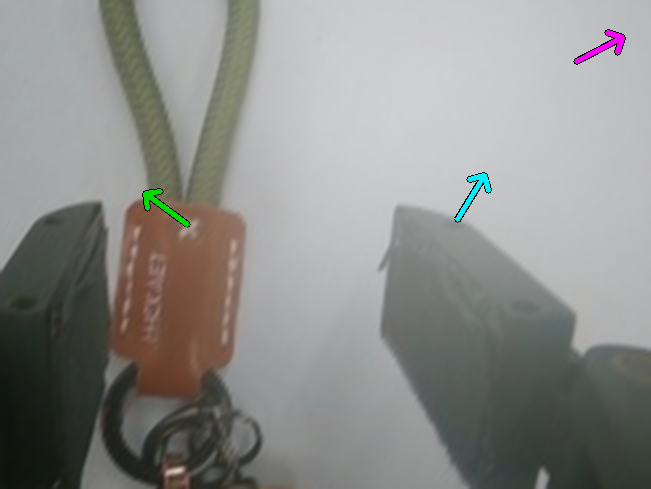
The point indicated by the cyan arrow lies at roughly 15.8 cm from the camera.
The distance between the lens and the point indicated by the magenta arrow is 16.5 cm.
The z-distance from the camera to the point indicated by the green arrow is 13.9 cm.
